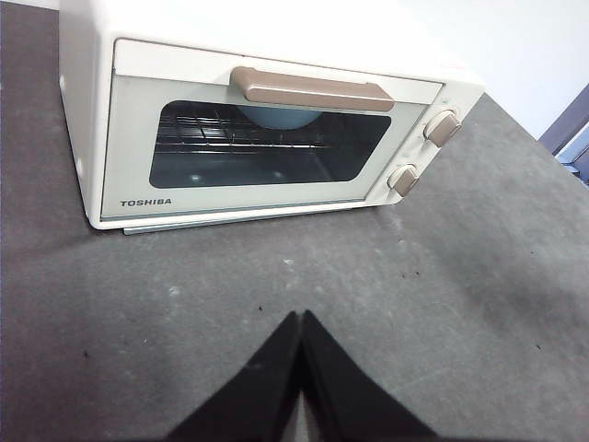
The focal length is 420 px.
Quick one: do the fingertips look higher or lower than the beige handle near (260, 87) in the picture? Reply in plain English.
In the picture, the fingertips appear lower than the beige handle near (260, 87).
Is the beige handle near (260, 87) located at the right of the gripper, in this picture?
nope
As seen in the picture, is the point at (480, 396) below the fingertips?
Yep.
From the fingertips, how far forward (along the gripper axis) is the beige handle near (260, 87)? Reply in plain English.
The fingertips would draw even with the beige handle near (260, 87) after a forward move of 184 mm.
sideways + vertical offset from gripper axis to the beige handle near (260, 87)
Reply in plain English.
Aligning the claw with the beige handle near (260, 87) in the gripper's frame takes 28 mm to the left and 58 mm up.
